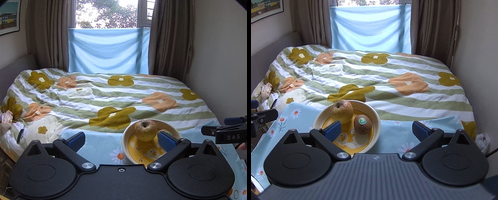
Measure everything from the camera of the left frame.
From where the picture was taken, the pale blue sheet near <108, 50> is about 1423 mm away.
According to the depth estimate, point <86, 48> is 1387 mm from the camera.
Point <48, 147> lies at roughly 84 mm from the camera.
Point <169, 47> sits 1252 mm from the camera.
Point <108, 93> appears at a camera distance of 970 mm.
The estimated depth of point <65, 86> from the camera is 1077 mm.
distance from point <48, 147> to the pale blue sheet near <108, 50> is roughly 1563 mm
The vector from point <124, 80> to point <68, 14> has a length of 1218 mm.
